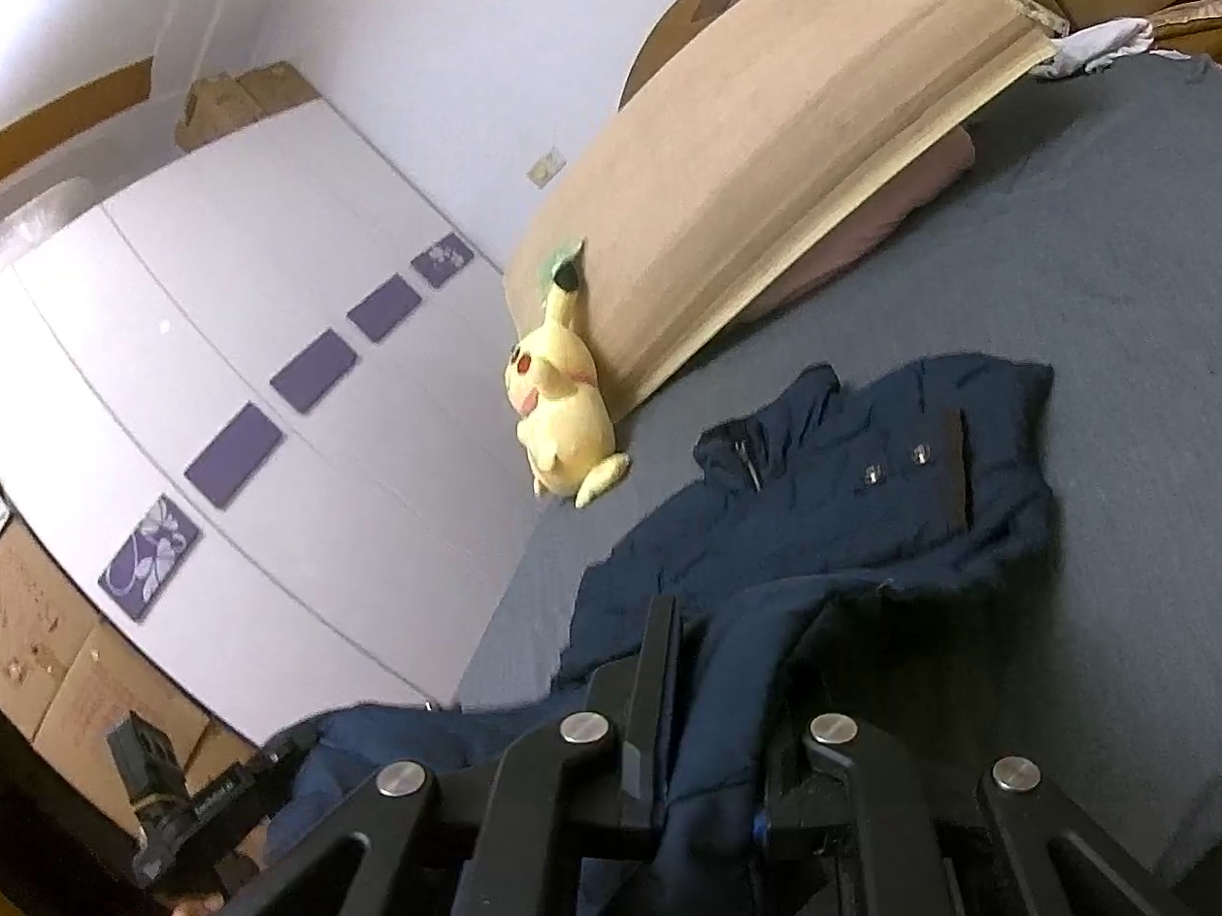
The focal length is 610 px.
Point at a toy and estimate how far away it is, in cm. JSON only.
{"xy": [550, 373], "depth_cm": 96.2}
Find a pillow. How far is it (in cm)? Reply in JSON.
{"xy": [933, 172], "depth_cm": 75.8}
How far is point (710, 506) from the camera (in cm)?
55.9
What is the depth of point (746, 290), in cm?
91.4
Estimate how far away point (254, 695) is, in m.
1.162
